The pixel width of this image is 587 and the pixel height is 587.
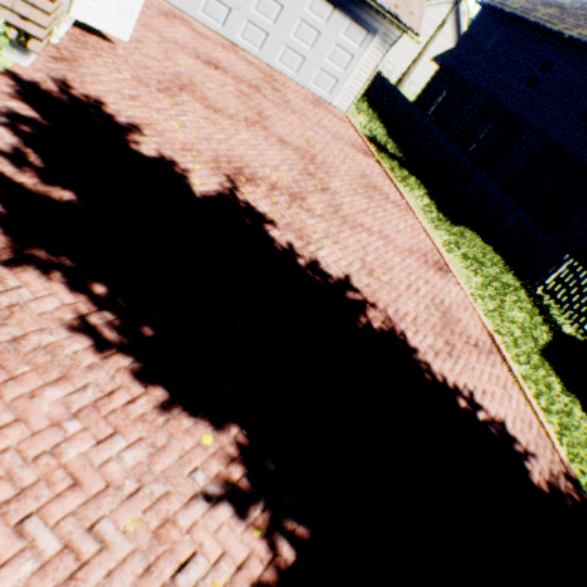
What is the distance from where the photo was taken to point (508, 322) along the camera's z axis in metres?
11.3

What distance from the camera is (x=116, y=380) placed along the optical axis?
4.38 m

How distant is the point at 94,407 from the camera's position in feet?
13.5

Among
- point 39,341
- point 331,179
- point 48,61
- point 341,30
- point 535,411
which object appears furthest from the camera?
point 341,30

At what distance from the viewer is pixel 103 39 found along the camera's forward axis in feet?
30.4

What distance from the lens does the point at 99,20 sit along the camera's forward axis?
8.78 meters

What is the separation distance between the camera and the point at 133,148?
701 centimetres

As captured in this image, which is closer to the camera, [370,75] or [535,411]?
[535,411]

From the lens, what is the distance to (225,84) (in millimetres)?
11851

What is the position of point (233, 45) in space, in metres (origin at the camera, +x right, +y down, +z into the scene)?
(-2.01, -8.27, 15.58)

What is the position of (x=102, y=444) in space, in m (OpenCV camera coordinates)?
(-1.57, 1.24, 3.95)

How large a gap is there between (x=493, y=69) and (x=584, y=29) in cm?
409

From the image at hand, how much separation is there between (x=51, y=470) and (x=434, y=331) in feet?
22.2

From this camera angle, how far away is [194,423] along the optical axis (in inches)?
180

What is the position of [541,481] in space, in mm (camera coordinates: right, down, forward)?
(3832, 2896, 7483)

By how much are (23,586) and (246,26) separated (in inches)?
636

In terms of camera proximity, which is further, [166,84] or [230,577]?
[166,84]

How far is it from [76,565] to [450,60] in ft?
97.2

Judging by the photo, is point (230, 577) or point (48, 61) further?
point (48, 61)

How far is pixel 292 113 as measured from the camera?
13.5 m

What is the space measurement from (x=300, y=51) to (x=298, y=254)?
37.1 ft

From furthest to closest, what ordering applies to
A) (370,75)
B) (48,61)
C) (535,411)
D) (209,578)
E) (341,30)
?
(370,75), (341,30), (535,411), (48,61), (209,578)

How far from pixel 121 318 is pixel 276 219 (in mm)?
3828
